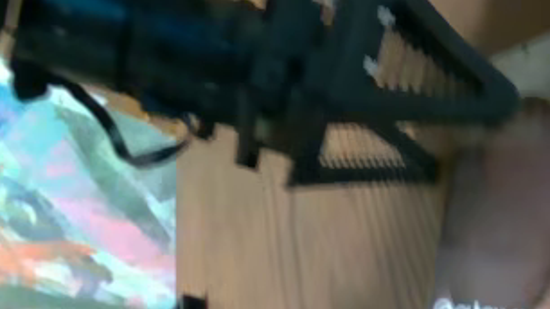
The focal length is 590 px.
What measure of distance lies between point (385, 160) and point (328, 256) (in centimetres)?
9.3

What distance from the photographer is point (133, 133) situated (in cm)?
86.1

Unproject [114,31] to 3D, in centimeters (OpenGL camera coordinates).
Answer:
(-6.1, 4.7, -22.1)

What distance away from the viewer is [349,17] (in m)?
0.208

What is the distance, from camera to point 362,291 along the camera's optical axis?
323mm

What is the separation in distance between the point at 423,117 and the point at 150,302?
3.195 ft

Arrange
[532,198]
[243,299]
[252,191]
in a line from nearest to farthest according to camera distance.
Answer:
[532,198], [243,299], [252,191]

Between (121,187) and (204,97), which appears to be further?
(121,187)

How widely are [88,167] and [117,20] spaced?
2.336 feet

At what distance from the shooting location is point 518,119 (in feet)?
0.829

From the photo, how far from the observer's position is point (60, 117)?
2.737 ft

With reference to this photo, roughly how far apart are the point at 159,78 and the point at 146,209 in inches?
29.75

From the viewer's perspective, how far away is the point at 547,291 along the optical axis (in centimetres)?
21.1

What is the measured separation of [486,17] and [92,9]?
20.2cm

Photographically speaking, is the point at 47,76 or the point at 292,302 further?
the point at 292,302

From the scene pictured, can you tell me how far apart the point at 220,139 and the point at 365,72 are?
0.437 meters

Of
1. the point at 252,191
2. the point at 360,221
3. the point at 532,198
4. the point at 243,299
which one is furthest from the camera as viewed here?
the point at 252,191

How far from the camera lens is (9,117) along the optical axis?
2.714ft

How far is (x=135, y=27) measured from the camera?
221mm

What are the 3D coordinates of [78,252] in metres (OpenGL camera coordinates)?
(-0.344, -0.171, -1.000)

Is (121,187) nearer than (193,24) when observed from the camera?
No

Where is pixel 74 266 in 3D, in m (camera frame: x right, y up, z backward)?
(-0.358, -0.201, -1.022)

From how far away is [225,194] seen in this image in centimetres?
55.8
